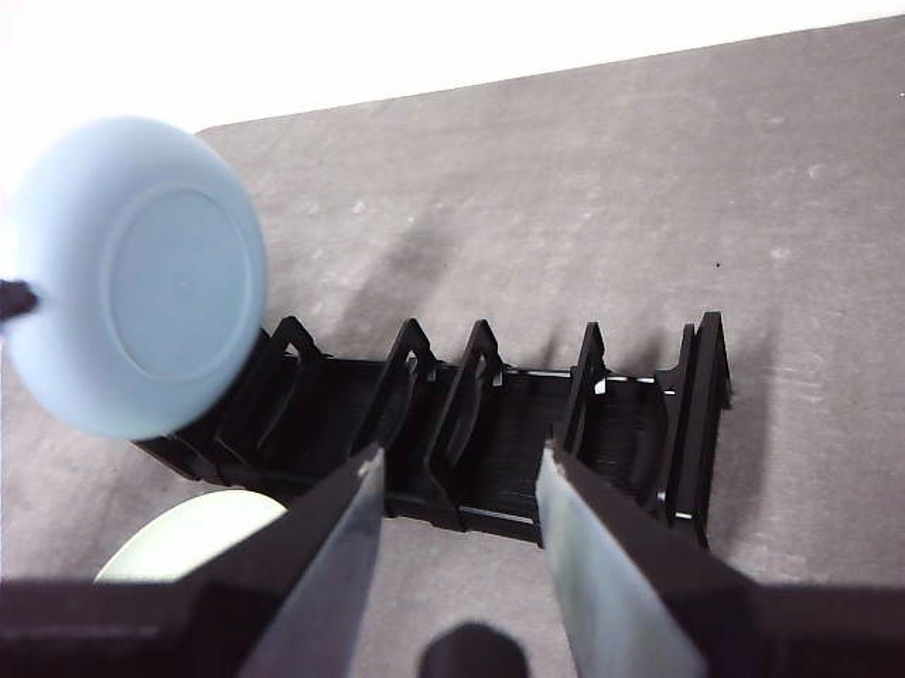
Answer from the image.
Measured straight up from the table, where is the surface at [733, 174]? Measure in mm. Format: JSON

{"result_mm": 0}

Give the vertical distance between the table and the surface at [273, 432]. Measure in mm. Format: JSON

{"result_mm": 25}

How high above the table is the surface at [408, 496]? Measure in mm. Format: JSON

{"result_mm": 25}

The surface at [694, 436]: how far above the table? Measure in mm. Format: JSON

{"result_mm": 76}

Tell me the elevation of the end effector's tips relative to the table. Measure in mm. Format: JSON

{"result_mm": 244}

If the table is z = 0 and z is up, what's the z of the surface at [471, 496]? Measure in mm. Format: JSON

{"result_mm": 18}

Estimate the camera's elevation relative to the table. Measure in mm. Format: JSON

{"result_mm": 355}

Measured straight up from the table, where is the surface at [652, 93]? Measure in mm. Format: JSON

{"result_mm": 0}

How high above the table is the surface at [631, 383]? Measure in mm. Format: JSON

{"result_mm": 18}

